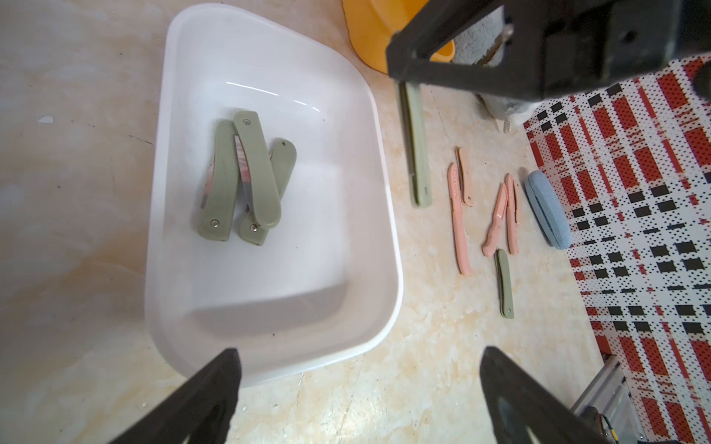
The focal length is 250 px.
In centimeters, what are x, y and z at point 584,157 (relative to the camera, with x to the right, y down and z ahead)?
(54.8, -14.0, 60.2)

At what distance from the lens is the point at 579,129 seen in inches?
23.88

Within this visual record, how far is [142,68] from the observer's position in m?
0.200

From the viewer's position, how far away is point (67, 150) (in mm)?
164

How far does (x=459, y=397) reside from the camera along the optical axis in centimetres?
28.9

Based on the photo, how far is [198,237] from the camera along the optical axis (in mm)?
192

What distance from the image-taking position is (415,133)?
0.515ft

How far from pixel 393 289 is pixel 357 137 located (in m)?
0.146

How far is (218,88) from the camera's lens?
9.05 inches

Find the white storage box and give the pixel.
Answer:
(308,363)

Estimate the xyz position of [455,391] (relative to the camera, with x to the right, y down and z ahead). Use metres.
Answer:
(0.112, 0.186, 0.288)

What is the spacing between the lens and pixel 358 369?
234mm

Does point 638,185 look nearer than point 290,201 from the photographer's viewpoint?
No

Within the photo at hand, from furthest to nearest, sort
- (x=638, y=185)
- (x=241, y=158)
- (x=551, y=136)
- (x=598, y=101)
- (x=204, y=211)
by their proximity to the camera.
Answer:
(x=551, y=136)
(x=598, y=101)
(x=638, y=185)
(x=241, y=158)
(x=204, y=211)

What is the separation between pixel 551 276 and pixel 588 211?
23.4cm

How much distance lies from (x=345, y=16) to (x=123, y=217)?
34.9cm

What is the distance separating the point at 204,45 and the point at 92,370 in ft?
0.723

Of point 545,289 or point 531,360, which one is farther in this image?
point 545,289
